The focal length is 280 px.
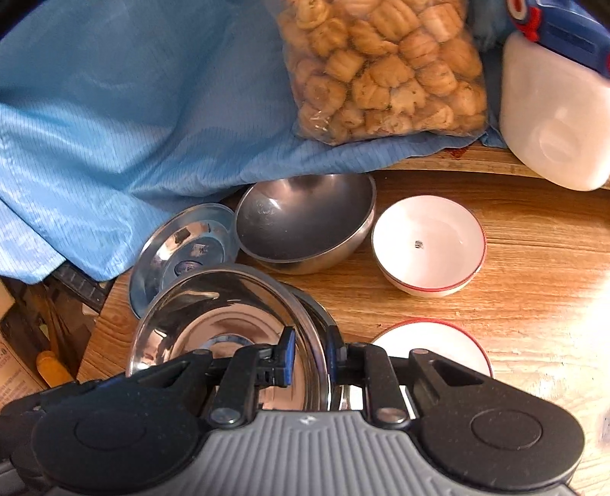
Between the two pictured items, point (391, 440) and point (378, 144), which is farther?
point (378, 144)

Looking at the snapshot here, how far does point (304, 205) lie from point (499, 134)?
189 millimetres

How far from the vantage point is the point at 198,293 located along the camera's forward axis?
7.07 inches

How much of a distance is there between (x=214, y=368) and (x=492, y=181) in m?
0.30

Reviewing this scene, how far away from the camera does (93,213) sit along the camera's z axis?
11.39 inches

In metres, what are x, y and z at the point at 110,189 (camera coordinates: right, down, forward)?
(-0.272, -0.103, 0.305)

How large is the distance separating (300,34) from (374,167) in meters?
0.12

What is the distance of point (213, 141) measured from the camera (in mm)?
292

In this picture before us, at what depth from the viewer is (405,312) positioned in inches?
8.21

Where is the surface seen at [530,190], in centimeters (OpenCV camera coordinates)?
(23.5, -7.9, 22.4)

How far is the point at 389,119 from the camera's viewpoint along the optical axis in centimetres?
18.5

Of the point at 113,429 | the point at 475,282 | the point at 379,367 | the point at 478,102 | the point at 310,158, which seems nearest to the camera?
the point at 113,429

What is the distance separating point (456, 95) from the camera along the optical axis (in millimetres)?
154

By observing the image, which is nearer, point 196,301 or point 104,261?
point 196,301

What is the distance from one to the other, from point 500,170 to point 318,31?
0.17 metres

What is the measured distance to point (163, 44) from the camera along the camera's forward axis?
0.582 feet

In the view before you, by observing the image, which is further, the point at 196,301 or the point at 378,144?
the point at 378,144

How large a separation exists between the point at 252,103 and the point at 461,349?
297mm

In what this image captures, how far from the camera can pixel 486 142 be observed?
183 millimetres

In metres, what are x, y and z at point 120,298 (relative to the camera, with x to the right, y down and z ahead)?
(-0.256, 0.046, 0.319)

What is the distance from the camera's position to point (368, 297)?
0.739 ft

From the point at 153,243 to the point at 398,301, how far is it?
0.29 m

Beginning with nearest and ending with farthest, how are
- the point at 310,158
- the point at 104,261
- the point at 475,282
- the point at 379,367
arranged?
the point at 379,367, the point at 475,282, the point at 310,158, the point at 104,261
